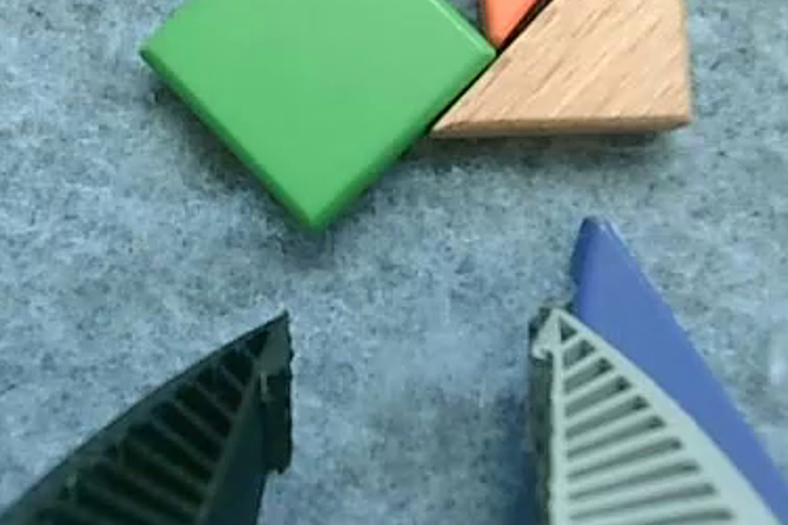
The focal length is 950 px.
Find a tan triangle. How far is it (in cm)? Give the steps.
Pixel: (597, 64)
Edges: (551, 3), (679, 125)
Apparent size = sqrt((679 - 551)**2 + (125 - 3)**2) = 177 px
Real size ~ 2.4 cm
Distance = focal length * real size / apparent size = 950 * 2.4 / 177 = 12.9 cm
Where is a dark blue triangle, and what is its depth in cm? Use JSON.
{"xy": [616, 301], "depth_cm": 12.4}
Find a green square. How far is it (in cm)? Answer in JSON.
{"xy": [314, 53], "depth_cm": 12.8}
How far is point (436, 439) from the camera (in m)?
0.132
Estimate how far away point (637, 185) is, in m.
0.134
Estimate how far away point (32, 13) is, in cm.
13.9
